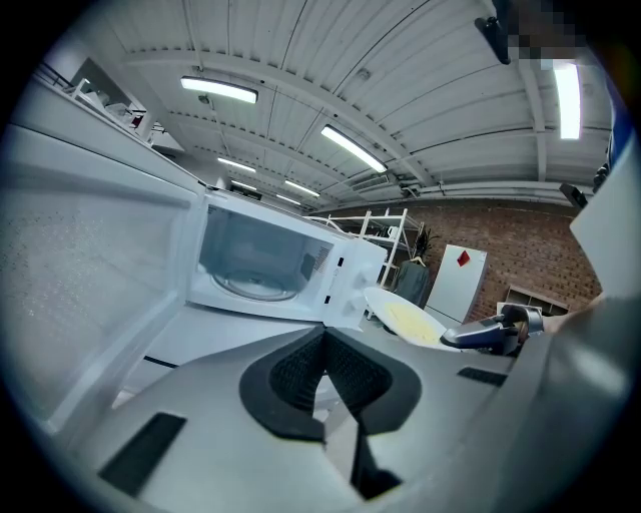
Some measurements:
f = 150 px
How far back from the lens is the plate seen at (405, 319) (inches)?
6.6
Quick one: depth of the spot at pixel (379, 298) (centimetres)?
18.9
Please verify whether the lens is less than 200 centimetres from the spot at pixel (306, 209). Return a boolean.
false
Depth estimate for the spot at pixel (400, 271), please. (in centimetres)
214.7
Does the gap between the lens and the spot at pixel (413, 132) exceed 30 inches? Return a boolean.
true
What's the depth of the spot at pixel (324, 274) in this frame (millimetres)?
367
